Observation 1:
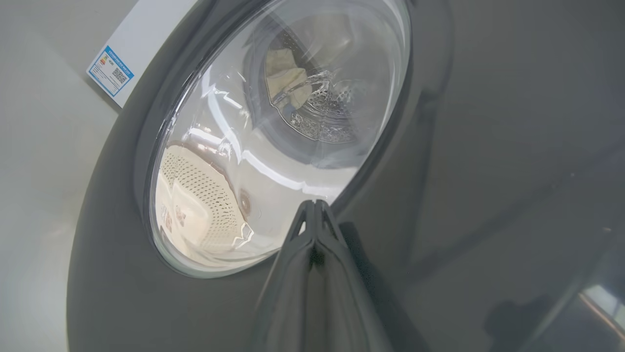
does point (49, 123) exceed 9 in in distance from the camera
yes
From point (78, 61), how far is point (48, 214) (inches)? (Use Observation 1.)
~13 in
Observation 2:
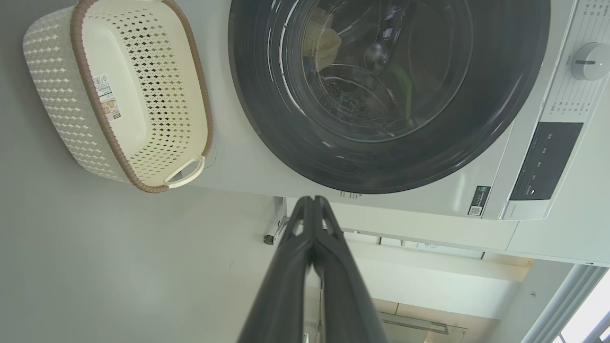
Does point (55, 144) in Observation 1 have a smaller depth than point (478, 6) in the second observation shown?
no
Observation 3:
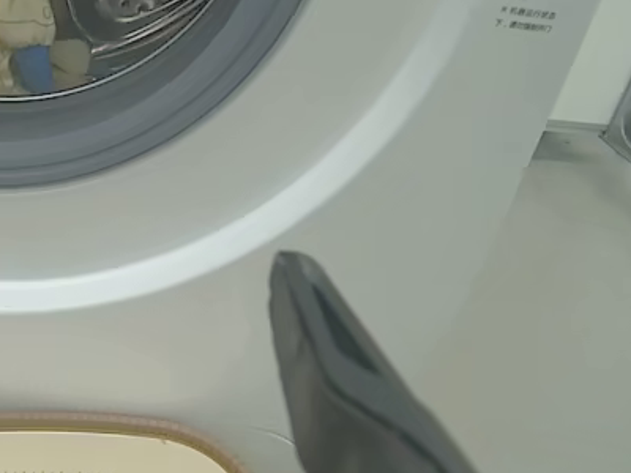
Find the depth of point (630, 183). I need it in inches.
~50 in
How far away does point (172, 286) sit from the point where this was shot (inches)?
~17 in
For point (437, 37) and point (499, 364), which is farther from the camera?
point (499, 364)
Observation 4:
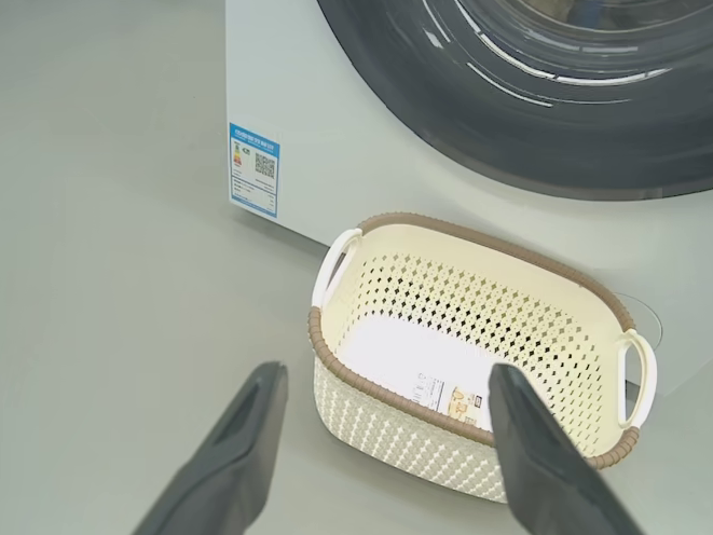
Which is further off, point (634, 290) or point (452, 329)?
point (452, 329)
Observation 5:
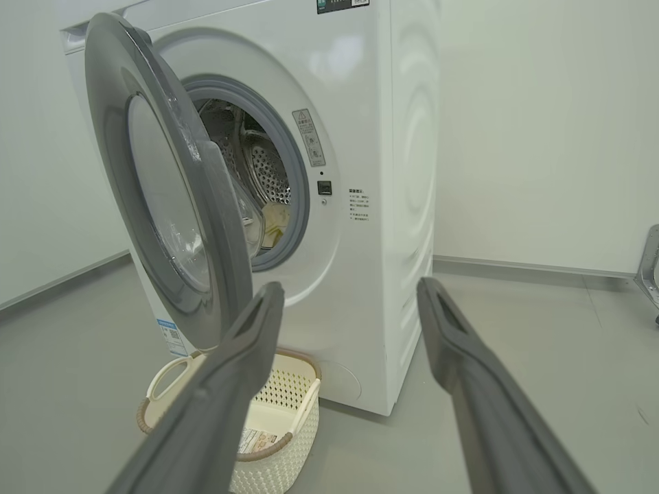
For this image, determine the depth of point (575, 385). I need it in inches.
~26 in
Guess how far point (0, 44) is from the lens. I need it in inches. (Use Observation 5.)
~40 in
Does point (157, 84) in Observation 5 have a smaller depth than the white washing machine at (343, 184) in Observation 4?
yes
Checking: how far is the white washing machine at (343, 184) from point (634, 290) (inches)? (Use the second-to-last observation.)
~12 in
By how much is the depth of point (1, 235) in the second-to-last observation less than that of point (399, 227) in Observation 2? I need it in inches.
28 in
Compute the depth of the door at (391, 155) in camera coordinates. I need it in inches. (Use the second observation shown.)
~18 in
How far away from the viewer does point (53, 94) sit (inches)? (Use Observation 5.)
~46 in
